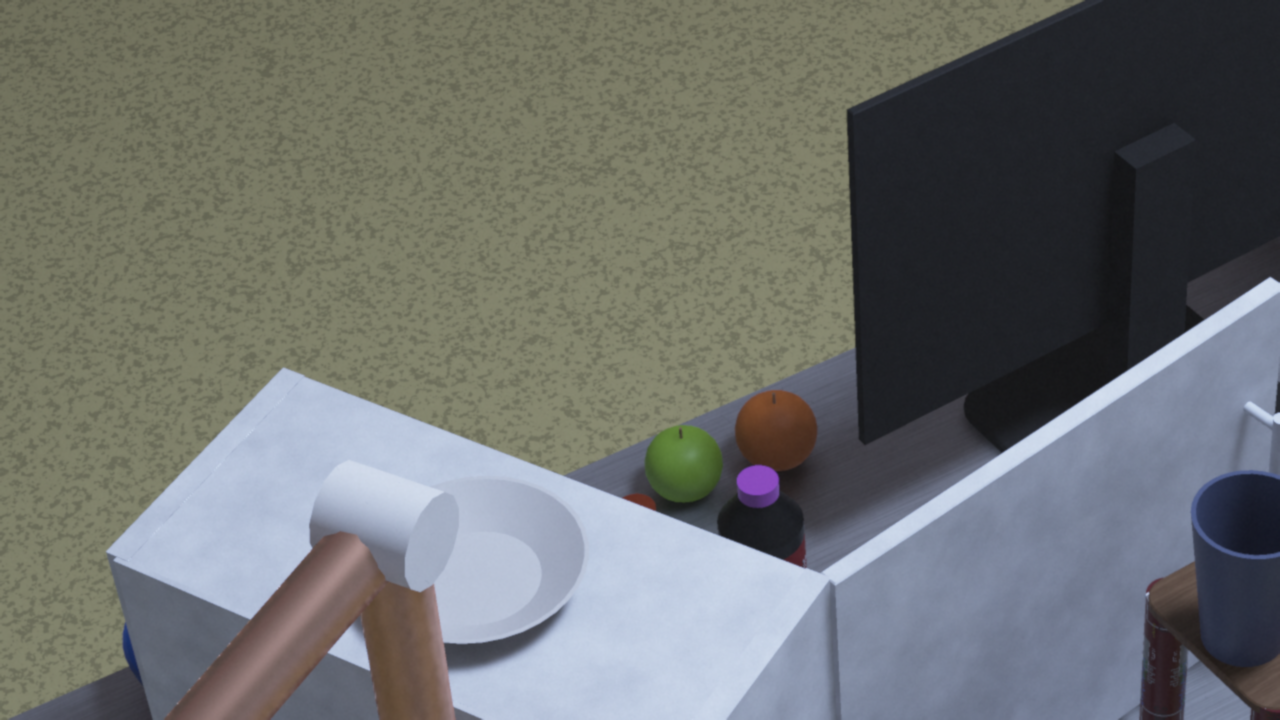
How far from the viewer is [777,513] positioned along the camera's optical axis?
2.22 meters

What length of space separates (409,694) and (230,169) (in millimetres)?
2675

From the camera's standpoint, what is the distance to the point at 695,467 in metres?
2.36

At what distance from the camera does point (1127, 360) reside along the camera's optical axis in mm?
2344

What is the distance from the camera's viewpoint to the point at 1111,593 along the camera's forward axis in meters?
2.10

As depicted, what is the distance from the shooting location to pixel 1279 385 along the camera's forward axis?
242.8cm

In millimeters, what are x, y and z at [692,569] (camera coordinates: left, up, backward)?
(-32, -129, -1890)

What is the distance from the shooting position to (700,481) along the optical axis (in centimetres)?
236.4

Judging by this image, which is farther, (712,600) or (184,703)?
(712,600)

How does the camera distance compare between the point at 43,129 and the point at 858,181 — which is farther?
the point at 43,129

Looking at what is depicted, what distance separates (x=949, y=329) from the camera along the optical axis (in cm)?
224.8

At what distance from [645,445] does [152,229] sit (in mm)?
1861

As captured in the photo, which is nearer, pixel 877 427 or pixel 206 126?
pixel 877 427

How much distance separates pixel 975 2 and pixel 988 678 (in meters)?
2.47

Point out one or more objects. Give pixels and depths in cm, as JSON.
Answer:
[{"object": "cup", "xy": [1238, 566], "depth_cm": 180.2}]

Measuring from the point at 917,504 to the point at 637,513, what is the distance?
497 millimetres

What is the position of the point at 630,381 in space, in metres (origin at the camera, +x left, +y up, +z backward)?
(0.012, -0.027, -3.875)

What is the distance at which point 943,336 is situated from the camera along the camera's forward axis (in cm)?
224.9
